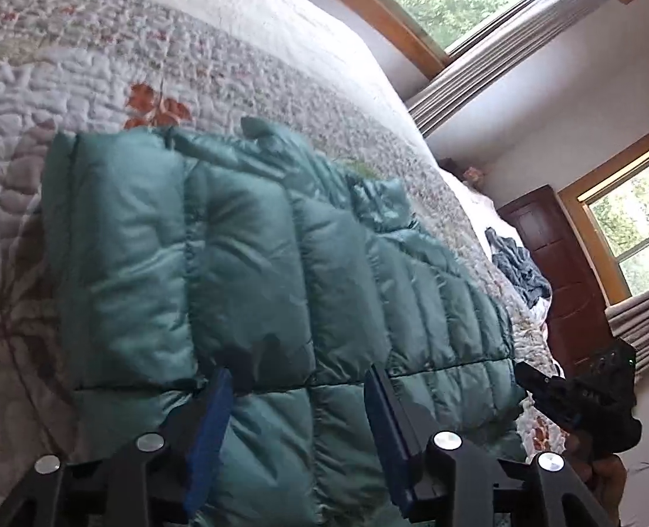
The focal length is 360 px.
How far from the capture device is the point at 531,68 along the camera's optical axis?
2033 millimetres

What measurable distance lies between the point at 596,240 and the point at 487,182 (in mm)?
1133

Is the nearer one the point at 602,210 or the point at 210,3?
the point at 210,3

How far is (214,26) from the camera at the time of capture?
37.4cm

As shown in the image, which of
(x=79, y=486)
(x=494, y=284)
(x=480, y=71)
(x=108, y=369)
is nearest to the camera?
(x=79, y=486)

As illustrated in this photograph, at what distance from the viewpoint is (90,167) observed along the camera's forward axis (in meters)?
0.106

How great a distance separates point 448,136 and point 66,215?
2.854 meters

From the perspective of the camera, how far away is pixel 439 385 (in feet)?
0.717

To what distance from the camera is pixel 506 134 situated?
8.824ft

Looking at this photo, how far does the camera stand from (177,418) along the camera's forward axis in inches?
3.23

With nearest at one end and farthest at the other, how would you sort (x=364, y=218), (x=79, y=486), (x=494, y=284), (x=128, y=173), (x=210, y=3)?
(x=79, y=486) → (x=128, y=173) → (x=364, y=218) → (x=210, y=3) → (x=494, y=284)

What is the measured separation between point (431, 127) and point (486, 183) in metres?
1.010

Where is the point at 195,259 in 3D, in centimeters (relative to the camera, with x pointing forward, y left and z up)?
(12.6, 4.7, 0.2)

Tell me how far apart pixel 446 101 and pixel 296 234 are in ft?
7.777

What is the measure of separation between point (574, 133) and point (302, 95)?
3.138m

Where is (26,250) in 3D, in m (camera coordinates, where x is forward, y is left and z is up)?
(0.126, 0.139, 0.008)

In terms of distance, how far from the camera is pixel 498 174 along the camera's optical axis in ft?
9.594

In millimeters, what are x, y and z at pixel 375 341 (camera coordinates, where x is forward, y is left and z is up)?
(174, -26, -38)

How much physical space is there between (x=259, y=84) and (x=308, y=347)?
0.320 m

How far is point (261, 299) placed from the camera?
5.32 inches

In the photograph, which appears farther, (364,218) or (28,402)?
(364,218)

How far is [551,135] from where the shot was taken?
258.6 centimetres

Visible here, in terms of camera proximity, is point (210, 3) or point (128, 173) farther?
point (210, 3)
